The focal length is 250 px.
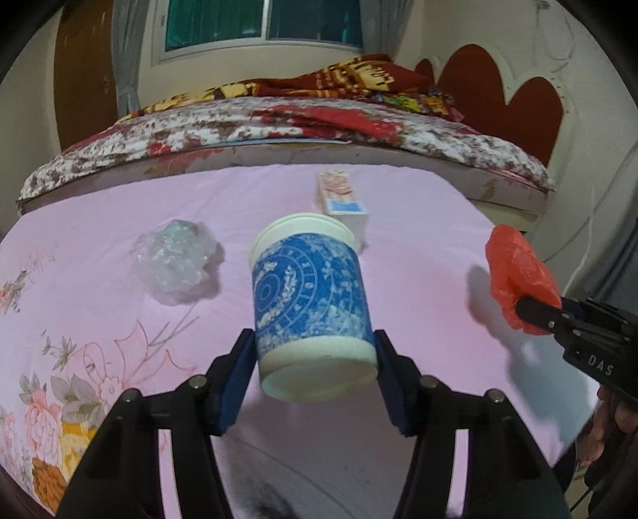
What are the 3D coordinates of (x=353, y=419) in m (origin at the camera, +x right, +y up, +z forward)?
(0.027, -0.094, 0.135)

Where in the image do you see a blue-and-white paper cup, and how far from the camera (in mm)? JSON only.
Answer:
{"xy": [309, 304], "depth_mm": 94}

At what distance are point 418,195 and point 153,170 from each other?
53.2 cm

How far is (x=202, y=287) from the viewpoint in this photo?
20.5 cm

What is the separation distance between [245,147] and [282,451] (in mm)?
490

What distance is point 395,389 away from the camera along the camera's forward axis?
0.075m

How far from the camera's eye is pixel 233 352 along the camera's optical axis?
0.092 meters

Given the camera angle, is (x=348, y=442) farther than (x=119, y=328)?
No

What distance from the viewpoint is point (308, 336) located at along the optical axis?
8.7 cm

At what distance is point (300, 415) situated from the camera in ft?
0.445

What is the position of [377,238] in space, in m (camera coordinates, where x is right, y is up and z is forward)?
(0.076, 0.039, 0.271)

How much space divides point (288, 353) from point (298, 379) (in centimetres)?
1.5

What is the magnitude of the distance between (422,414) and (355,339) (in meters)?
0.038

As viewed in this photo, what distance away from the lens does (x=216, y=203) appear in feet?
1.021

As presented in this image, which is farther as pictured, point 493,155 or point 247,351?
point 493,155

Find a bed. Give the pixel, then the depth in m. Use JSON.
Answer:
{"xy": [279, 132], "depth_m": 0.434}

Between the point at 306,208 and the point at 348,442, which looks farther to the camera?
the point at 306,208

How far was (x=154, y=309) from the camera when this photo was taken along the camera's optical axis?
182mm

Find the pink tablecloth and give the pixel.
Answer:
(100, 248)

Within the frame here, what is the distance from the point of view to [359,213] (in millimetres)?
216
